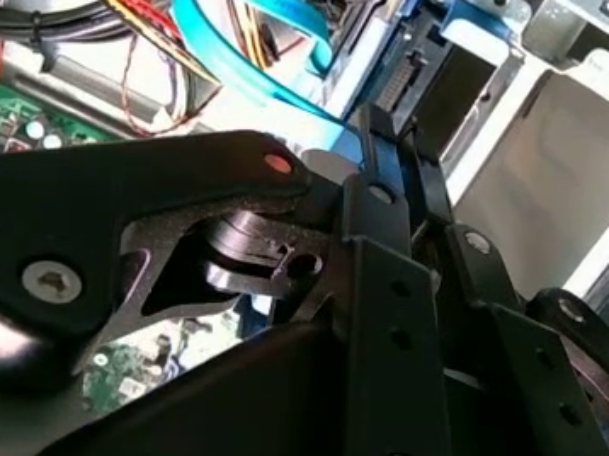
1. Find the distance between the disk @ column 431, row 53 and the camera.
Somewhere near 16.9 cm.
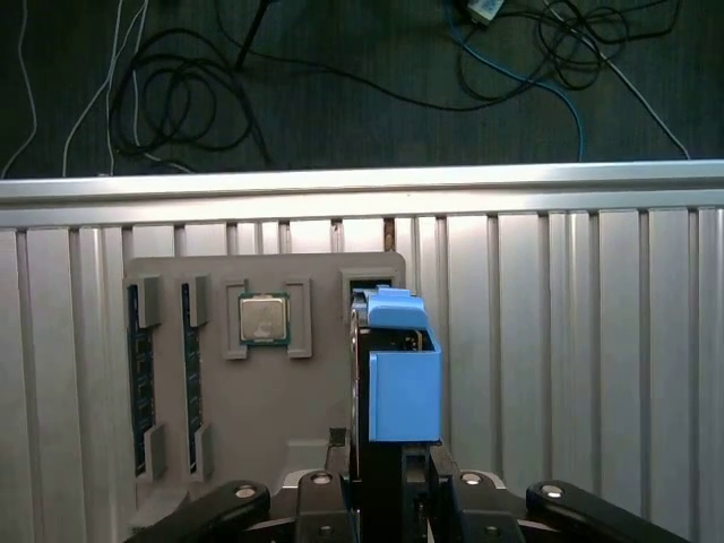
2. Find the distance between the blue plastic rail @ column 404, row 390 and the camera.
Somewhere near 12.1 cm.
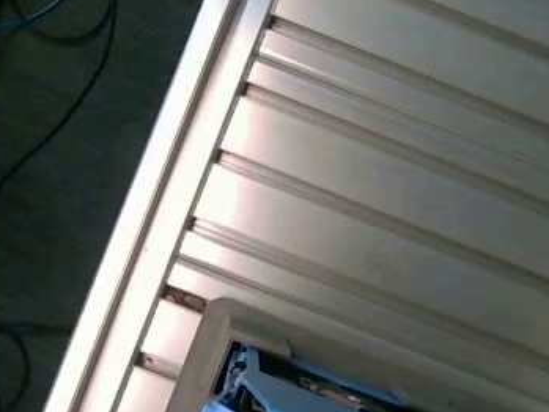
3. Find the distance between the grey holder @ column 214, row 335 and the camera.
Somewhere near 32.8 cm.
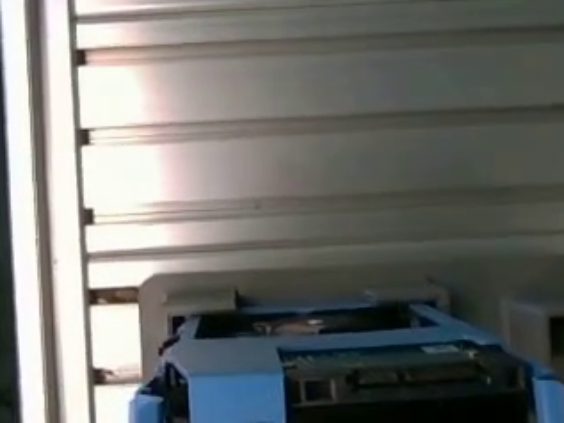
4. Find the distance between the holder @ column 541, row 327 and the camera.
Somewhere near 31.4 cm.
